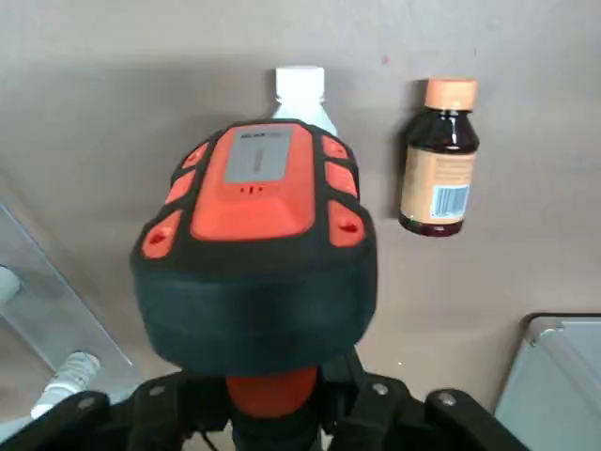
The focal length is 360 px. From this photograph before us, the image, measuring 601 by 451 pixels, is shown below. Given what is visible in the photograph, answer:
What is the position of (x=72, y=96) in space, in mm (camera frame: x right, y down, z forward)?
(-153, -88, 239)

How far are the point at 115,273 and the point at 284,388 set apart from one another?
25.2 centimetres

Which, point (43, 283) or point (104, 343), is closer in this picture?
point (43, 283)

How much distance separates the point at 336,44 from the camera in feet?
0.75

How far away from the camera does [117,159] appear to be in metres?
0.26

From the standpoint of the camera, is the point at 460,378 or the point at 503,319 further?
the point at 460,378

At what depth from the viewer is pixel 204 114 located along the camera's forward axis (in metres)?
0.25

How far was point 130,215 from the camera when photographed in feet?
0.92

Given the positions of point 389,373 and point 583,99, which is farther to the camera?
point 389,373

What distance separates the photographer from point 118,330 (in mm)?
333

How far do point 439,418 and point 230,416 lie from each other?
0.07m

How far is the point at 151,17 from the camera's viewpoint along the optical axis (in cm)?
21.9

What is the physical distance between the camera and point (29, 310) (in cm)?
32.1

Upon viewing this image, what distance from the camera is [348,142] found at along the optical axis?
0.847ft

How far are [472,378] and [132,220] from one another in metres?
0.36

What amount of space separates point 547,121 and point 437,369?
0.25 meters

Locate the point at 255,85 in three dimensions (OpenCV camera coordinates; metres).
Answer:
(-0.031, -0.095, 0.239)

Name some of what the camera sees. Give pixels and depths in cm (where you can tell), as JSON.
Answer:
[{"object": "scanner", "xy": [258, 255]}, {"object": "brown bottle", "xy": [437, 160], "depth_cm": 22.3}, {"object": "white bottle", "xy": [300, 89], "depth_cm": 20.9}]
